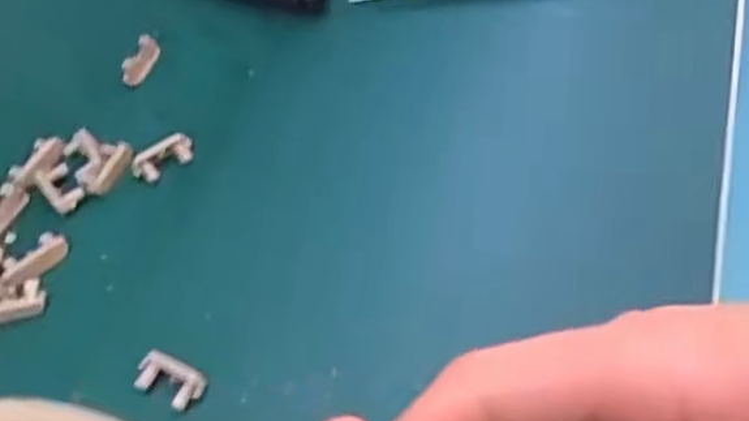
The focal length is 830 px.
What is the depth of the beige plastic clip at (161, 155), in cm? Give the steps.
Endpoints: (133, 175), (193, 141)
Physical size ≈ 2.3 cm
Size in pixels = sqrt((193 - 133)^2 + (175 - 141)^2) = 69 px
Distance = focal length * physical size / size in pixels = 830 * 2.3 / 69 = 27.7 cm
